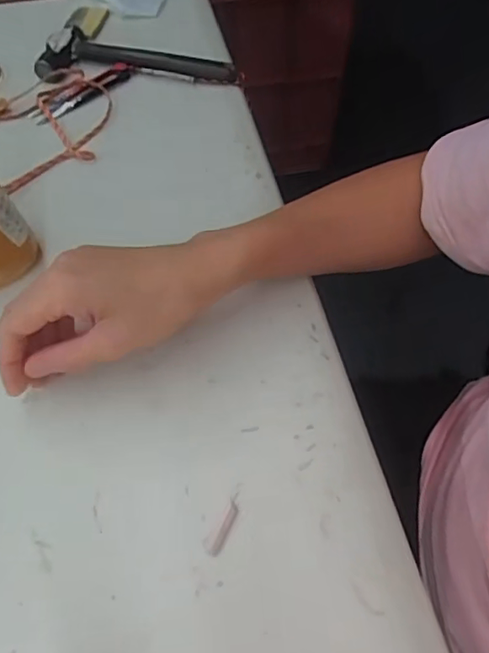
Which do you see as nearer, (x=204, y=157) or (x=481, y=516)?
(x=481, y=516)

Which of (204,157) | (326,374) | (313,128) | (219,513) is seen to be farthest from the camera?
(313,128)

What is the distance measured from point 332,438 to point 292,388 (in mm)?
43

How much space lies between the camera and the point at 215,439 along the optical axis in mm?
360

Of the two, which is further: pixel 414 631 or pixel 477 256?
pixel 477 256

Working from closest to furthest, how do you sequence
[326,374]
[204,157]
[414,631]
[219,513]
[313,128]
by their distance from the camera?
1. [414,631]
2. [219,513]
3. [326,374]
4. [204,157]
5. [313,128]

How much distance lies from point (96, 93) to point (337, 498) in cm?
42.8

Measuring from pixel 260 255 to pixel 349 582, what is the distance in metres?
0.20

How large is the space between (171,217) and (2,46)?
395 millimetres

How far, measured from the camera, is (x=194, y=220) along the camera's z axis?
485mm

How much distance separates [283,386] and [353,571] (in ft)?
0.38

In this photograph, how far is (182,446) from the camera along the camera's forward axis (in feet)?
1.18

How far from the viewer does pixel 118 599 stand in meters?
0.32

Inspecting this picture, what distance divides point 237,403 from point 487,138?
235mm

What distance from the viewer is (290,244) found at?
0.36m

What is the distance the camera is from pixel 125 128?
1.640 ft

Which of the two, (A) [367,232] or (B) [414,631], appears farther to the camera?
(A) [367,232]

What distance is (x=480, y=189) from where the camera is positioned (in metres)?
0.33

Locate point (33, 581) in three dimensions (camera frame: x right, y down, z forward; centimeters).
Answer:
(-11.5, 13.8, 32.8)

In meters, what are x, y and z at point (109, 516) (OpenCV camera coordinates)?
(-0.078, 0.110, 0.344)

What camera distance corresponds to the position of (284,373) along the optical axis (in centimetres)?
38.4

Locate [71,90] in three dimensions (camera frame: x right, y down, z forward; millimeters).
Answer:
(-169, -231, 534)

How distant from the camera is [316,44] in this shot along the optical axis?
1.22 m
